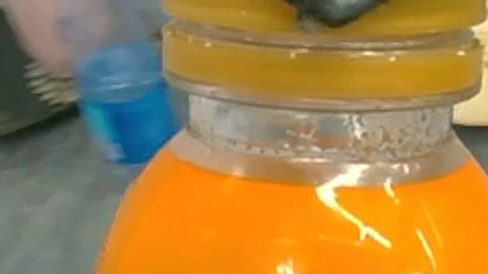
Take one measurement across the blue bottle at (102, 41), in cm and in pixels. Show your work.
Real size ≈ 5.6 cm
Edge pixels: (67, 51), (150, 29)
Size in the image = √((150 − 67)² + (51 − 29)²) = 86 px
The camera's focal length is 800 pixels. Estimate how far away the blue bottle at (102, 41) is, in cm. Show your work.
Distance from the camera = focal length × real size ÷ size in the image = 800 × 5.6 ÷ 86 = 52.1 cm
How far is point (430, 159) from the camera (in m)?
0.100
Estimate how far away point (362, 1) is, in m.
0.075
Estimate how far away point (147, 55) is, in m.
0.547
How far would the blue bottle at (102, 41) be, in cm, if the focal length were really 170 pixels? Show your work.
Distance from the camera = focal length × real size ÷ size in the image = 170 × 5.6 ÷ 86 = 11.1 cm
